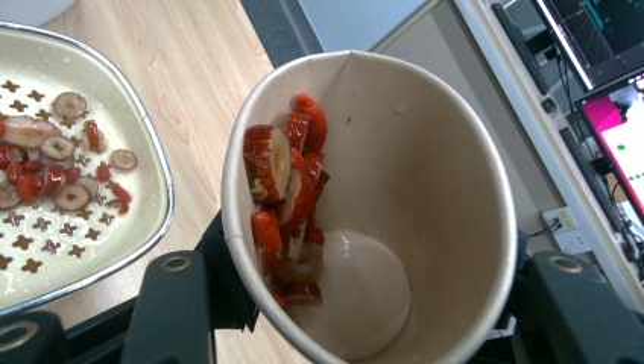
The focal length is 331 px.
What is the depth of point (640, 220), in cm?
132.8
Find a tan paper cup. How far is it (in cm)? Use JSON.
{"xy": [380, 205], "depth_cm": 14.7}
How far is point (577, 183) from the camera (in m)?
1.145
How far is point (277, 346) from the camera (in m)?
0.338
